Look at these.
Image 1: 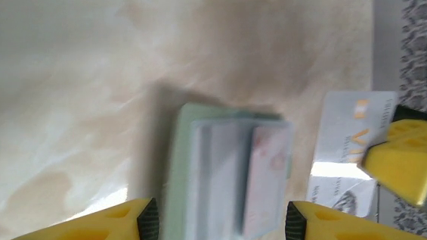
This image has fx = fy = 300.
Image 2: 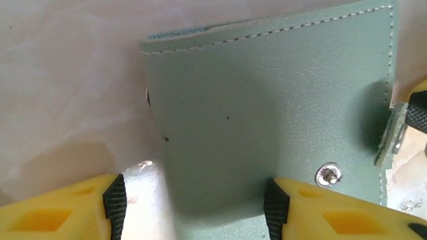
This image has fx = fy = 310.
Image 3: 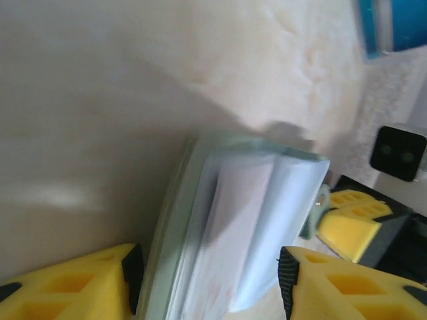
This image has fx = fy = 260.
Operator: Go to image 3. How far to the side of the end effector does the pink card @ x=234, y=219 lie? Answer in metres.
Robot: right by 0.009 metres
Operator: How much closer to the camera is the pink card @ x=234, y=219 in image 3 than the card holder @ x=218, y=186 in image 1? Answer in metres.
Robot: 0.098 metres
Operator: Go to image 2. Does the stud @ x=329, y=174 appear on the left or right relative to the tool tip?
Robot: right
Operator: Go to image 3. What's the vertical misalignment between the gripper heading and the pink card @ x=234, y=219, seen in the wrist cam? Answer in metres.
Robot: up by 0.004 metres
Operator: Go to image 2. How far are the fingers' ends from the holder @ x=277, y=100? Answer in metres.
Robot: 0.037 metres
